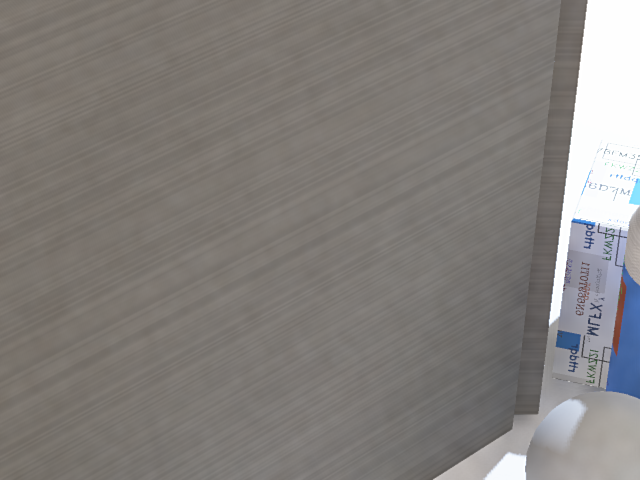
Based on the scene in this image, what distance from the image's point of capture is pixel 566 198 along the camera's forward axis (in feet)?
3.578

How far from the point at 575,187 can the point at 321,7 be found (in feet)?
1.204

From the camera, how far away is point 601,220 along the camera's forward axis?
93.6 centimetres

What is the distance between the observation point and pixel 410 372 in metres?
0.879

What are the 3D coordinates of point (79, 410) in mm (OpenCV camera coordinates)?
(-73, 52, 750)

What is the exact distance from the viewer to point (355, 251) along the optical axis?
2.694 ft

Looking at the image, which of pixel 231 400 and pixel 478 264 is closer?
pixel 231 400

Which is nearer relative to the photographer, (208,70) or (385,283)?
(208,70)

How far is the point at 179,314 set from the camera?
0.766 m

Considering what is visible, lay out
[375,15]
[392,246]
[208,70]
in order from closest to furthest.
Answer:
[208,70]
[375,15]
[392,246]

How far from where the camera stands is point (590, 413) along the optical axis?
0.869 m

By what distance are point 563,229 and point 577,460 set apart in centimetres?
22.4

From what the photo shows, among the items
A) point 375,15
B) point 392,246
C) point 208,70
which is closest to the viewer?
point 208,70

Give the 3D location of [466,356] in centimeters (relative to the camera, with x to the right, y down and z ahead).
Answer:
(5.3, 4.2, 90.2)

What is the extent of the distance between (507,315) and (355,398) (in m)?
0.081

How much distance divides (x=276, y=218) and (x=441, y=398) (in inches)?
5.84

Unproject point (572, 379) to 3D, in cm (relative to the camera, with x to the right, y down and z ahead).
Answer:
(10.0, 5.5, 97.5)

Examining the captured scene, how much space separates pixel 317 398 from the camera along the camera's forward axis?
0.842m

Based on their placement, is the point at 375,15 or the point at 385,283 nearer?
the point at 375,15

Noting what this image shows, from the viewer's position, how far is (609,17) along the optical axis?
1234 mm

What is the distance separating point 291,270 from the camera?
799 millimetres

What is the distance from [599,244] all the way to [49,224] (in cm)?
29.8

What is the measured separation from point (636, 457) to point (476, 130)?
0.127m
